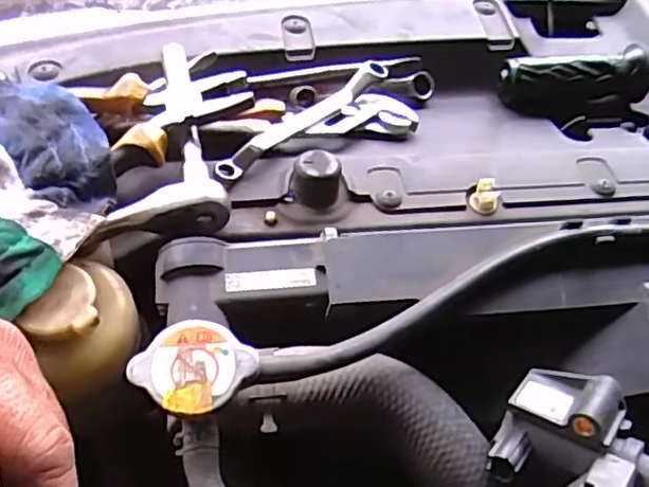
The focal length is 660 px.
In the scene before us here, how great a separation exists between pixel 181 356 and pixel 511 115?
33.5cm

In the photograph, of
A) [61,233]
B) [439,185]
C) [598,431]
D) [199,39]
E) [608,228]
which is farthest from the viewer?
[199,39]

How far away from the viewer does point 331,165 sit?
1.322ft

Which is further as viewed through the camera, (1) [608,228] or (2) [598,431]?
(1) [608,228]

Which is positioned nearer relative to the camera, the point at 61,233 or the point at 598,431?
the point at 598,431

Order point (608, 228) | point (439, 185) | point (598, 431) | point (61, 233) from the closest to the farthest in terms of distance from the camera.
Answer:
1. point (598, 431)
2. point (61, 233)
3. point (608, 228)
4. point (439, 185)

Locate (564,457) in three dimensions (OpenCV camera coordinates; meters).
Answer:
(0.118, 0.106, 0.326)

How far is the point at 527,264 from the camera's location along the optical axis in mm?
365

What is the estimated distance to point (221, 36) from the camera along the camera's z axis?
498 millimetres

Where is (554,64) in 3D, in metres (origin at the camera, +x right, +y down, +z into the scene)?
(0.174, -0.136, 0.501)

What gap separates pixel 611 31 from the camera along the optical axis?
0.564 meters

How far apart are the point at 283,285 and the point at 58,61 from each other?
0.237 metres

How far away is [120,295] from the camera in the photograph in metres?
0.359

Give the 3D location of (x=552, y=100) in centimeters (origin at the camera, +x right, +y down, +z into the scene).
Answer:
(17.5, -11.1, 51.0)

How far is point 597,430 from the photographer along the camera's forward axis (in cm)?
31.1

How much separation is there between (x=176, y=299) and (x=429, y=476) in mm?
162

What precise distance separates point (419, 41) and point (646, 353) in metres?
0.284

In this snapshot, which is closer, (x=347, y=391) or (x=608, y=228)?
(x=347, y=391)

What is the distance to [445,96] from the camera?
515 mm

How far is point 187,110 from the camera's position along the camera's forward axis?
0.405m

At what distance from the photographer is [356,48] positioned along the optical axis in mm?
502

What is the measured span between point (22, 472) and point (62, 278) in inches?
6.41

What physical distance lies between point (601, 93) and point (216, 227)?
0.324 metres
